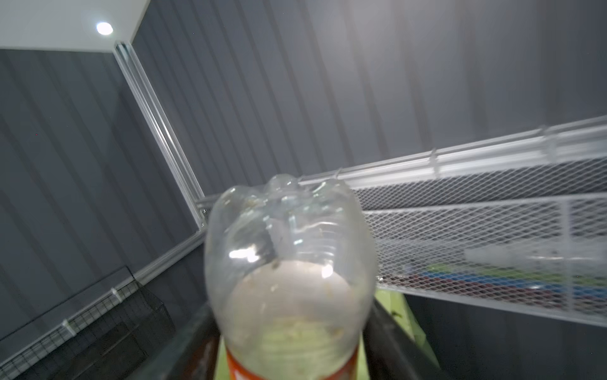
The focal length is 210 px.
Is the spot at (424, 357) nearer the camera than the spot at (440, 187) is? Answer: Yes.
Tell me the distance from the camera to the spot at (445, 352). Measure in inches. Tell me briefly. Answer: About 16.3 inches.
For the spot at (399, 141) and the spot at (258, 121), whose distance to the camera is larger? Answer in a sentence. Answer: My answer is the spot at (258, 121).
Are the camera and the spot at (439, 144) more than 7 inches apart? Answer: Yes.
